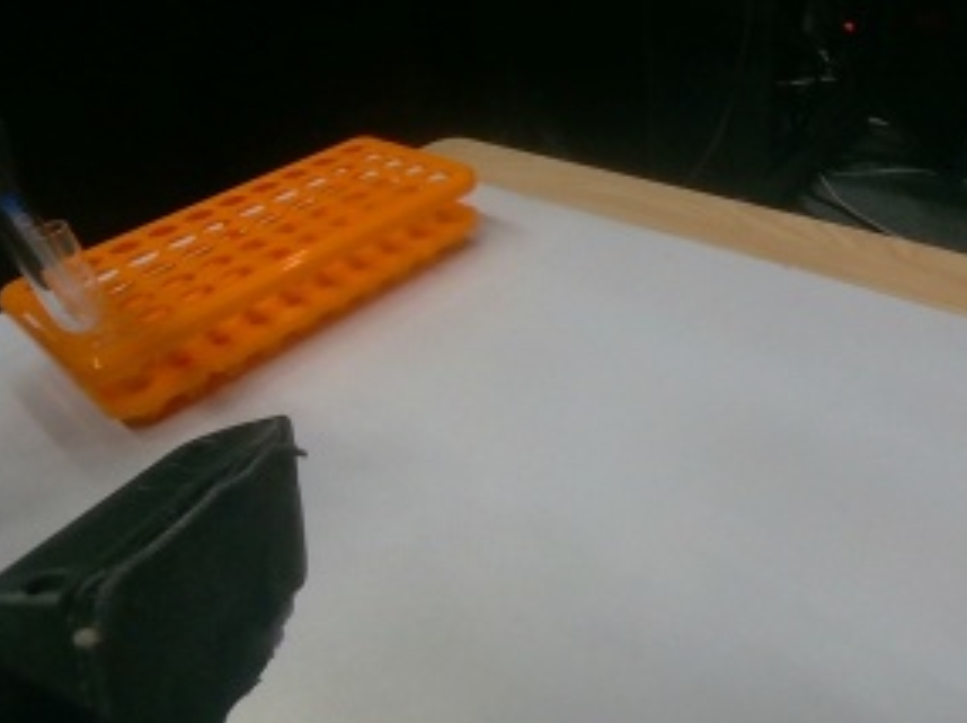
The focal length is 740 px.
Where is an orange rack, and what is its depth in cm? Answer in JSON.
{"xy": [282, 251], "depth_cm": 39.2}
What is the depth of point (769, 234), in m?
0.486
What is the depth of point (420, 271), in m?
0.452
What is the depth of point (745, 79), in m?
1.466
